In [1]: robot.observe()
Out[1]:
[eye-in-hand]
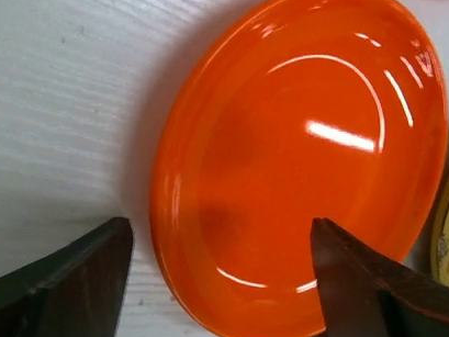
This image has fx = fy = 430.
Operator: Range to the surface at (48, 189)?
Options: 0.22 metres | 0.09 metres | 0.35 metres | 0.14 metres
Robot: 0.14 metres
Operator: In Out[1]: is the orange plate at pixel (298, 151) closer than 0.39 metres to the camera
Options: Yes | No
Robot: Yes
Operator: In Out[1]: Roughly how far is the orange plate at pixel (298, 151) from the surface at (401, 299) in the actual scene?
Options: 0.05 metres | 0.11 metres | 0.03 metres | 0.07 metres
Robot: 0.11 metres
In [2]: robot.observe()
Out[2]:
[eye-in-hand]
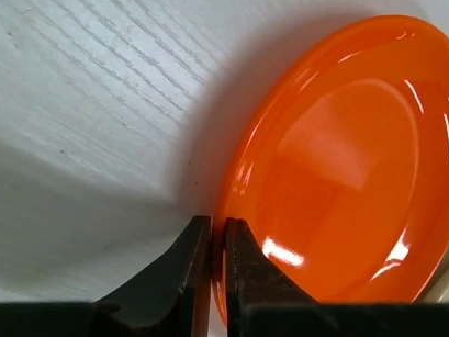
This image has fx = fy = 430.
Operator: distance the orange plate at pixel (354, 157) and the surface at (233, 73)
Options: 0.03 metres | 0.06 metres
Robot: 0.06 metres
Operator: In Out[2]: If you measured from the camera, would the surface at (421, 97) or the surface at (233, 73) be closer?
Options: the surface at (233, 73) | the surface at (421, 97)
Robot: the surface at (233, 73)
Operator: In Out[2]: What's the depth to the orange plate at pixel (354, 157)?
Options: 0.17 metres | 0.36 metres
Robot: 0.17 metres
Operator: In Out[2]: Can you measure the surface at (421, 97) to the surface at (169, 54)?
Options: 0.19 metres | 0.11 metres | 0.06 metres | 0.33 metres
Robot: 0.11 metres
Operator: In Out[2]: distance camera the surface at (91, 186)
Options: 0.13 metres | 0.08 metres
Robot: 0.13 metres
